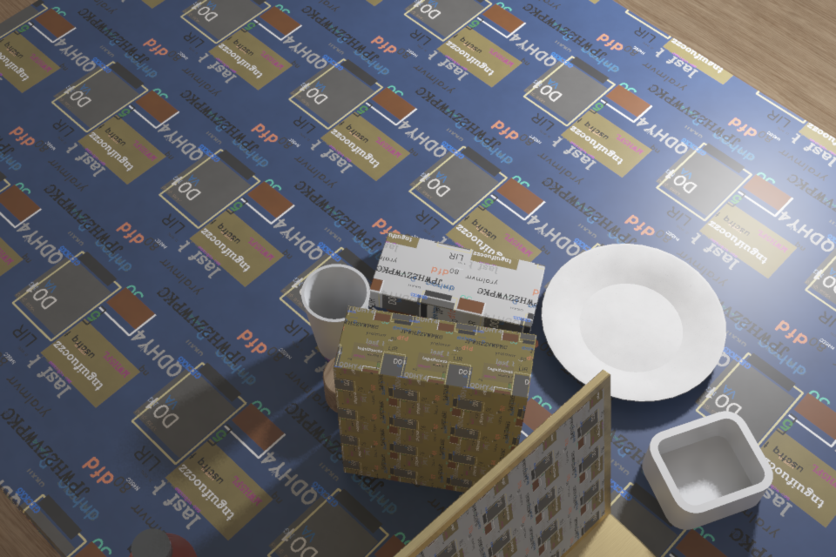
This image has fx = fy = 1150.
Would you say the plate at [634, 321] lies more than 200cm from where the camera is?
no
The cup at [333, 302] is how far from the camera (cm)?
115.2cm
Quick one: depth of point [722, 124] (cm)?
133.8cm
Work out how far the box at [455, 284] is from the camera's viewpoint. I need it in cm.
117.9cm
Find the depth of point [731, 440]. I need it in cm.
110.7cm
